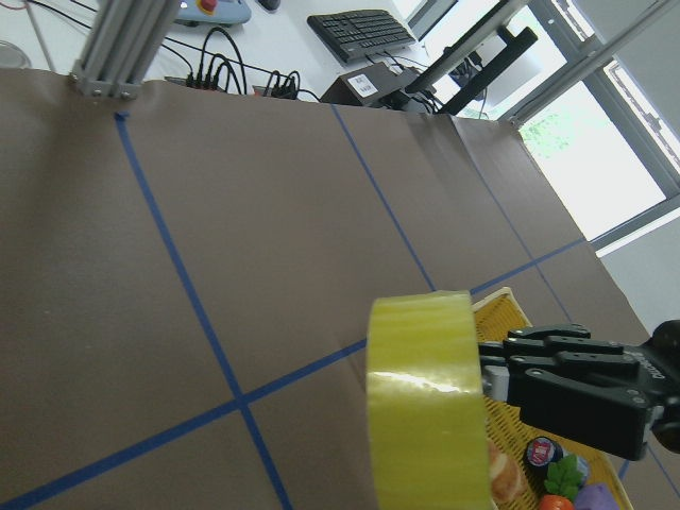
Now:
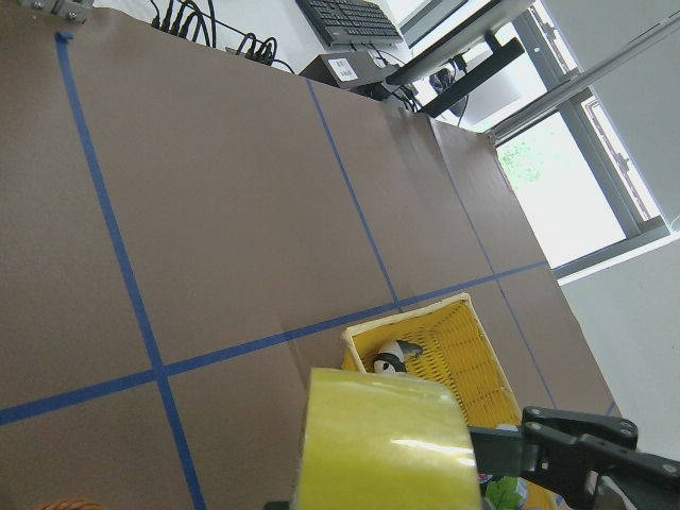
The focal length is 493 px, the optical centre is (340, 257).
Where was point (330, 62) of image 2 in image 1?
[350, 80]
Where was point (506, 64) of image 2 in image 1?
[520, 54]
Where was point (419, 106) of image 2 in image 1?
[439, 105]
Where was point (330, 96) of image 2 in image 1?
[355, 116]
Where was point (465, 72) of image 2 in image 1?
[482, 67]
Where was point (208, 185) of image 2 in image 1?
[258, 225]
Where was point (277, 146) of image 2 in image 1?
[313, 175]
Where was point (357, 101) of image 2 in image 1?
[381, 116]
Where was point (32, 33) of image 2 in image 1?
[93, 117]
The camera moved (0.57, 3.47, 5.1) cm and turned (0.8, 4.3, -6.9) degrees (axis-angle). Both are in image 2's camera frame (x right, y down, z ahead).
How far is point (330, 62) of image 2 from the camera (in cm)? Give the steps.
Same point in image 1: (350, 80)
Lens distortion: small
Corrected for the turn = (350, 80) rotated by (-0.8, -4.3, 6.9) degrees = (334, 88)
Parallax in y = 88 - 62 = 26 px
Pixels from centre = 88 - 257 = -169 px
Depth = (focal length * move down - pixels from centre * move ahead) / parallax = (493 * 3.47 - (-169) * 5.1) / 26 = (1710.71 - (-861.9)) / 26 = 2572.61 / 26 = 98.9 cm
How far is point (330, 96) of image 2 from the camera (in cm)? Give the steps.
Same point in image 1: (355, 116)
Lens distortion: small
Corrected for the turn = (355, 116) rotated by (-0.8, -4.3, 6.9) degrees = (334, 124)
Parallax in y = 124 - 96 = 28 px
Pixels from centre = 124 - 257 = -133 px
Depth = (focal length * move down - pixels from centre * move ahead) / parallax = (493 * 3.47 - (-133) * 5.1) / 28 = (1710.71 - (-678.3)) / 28 = 2389.01 / 28 = 85.3 cm
